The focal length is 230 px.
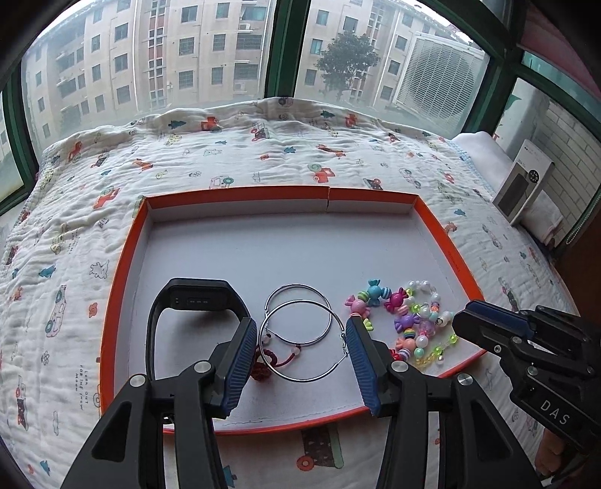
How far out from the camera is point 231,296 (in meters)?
0.143

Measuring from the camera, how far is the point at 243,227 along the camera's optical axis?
20.9cm

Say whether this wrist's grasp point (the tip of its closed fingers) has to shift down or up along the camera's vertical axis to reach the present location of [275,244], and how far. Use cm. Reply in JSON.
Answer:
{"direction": "up", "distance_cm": 5.0}

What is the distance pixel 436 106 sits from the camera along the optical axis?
17.69 inches

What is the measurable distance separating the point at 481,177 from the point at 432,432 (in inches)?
22.52

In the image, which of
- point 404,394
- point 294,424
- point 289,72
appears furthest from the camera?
point 289,72

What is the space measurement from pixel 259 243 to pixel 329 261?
0.064 metres

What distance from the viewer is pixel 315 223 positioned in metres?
0.227

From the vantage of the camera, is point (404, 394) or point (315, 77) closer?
point (404, 394)

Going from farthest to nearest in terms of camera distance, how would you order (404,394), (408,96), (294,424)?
(408,96) → (294,424) → (404,394)

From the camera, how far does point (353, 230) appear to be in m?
0.229

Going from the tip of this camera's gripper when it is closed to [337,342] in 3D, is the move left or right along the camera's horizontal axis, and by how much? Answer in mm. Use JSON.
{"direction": "right", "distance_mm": 26}

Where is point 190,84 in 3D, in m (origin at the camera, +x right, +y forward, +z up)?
(-0.202, 0.292, 0.323)

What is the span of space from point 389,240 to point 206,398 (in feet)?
0.715

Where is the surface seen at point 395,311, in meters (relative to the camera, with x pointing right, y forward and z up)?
(0.078, 0.177, -0.041)

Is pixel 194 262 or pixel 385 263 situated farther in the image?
pixel 385 263

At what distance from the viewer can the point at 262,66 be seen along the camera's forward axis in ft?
1.008

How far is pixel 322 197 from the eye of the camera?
22.8 centimetres

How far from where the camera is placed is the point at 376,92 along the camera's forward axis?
400mm

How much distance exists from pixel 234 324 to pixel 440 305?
0.599ft

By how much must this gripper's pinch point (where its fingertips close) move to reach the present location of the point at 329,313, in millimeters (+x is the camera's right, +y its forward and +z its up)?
(21, 38, -4)

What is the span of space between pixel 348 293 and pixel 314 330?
43mm

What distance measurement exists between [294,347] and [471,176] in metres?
0.549

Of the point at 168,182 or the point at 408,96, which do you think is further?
the point at 408,96

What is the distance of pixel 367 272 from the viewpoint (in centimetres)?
19.9

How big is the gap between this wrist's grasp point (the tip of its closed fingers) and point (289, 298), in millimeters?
43

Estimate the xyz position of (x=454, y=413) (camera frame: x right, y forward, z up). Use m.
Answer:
(0.052, 0.052, -0.051)
